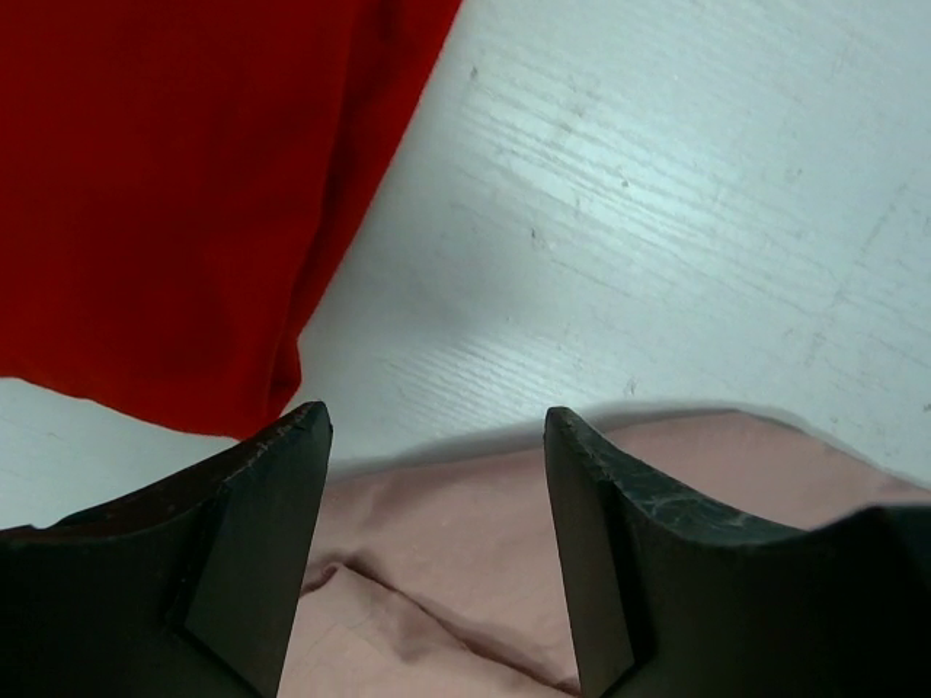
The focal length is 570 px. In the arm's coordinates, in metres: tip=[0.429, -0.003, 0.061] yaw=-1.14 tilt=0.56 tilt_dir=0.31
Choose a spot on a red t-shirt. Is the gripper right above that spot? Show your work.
Red t-shirt: at (162, 191)
Where the gripper would land: (429, 360)
Gap right in the picture ≈ -0.071 m
Gap up in the picture ≈ 0.057 m
Picture right, in the arm's axes = (cos(yaw), sin(yaw)) = (cos(-1.14), sin(-1.14)) = (0.418, -0.909)
Picture up, in the arm's axes = (-sin(yaw), cos(yaw)) = (0.909, 0.418)
Move = gap right · picture right + gap up · picture up = -0.071 · (0.418, -0.909) + 0.057 · (0.909, 0.418) = (0.022, 0.088) m
Goal = tip + move = (0.429, -0.003) + (0.022, 0.088) = (0.451, 0.085) m
Distance to move = √(0.022² + 0.088²) = 0.091 m
Lined up (within 0.02 m)? 0.091 ≥ 0.02, so no
